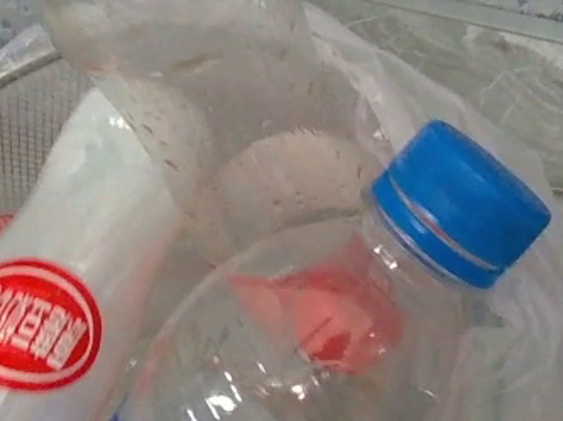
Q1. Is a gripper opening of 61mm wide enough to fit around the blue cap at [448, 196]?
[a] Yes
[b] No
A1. a

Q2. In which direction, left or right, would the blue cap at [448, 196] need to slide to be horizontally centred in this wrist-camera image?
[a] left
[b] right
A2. a

